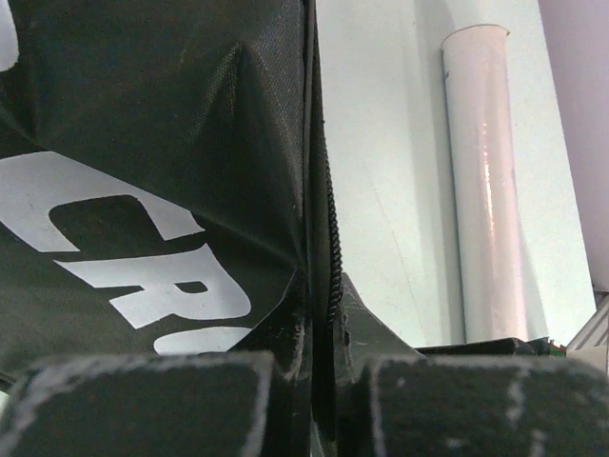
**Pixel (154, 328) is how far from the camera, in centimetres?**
26

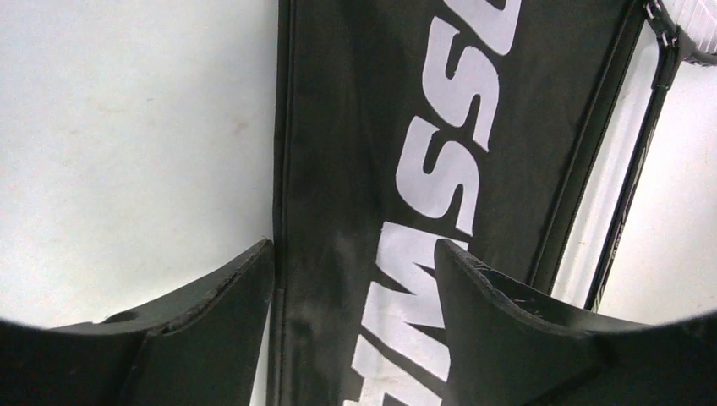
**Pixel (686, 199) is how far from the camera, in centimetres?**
24

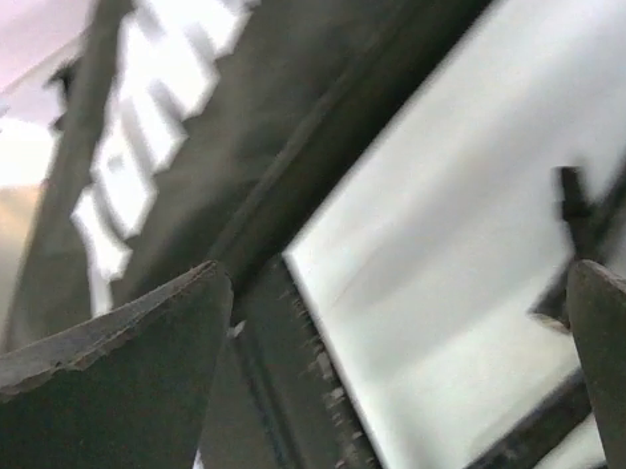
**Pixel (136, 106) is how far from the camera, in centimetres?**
24

